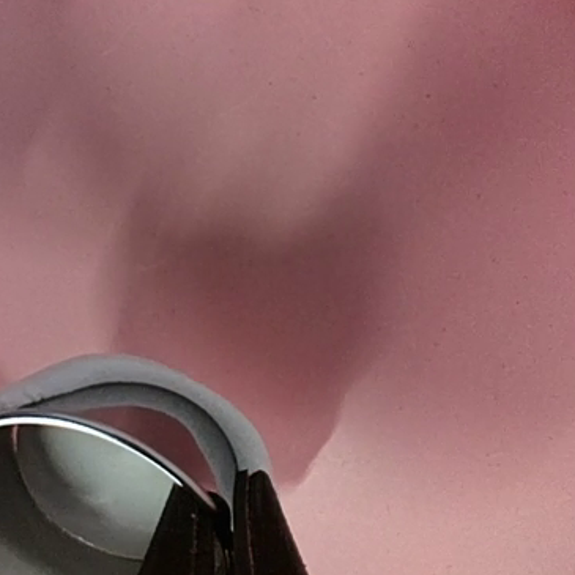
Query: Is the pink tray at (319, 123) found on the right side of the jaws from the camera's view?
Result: yep
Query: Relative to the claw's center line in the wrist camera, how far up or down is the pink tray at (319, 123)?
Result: 0.052 m up
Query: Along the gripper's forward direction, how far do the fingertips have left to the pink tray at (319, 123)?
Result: ~0.061 m
